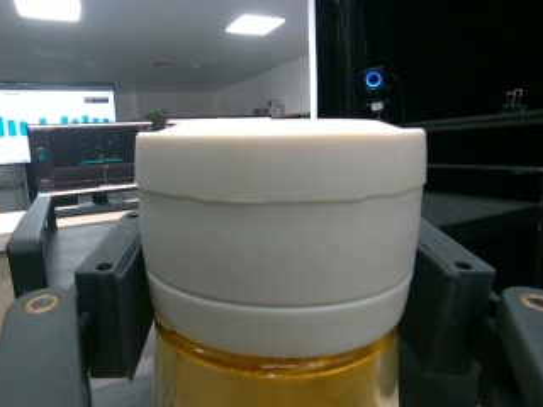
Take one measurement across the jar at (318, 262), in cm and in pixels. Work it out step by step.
True span ≈ 5.3 cm
Edges: (145, 262), (413, 262)
Apparent span = 413 − 145 = 268 px
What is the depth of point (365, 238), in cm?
6.2
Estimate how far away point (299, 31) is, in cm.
340.8
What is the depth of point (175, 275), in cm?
6.9
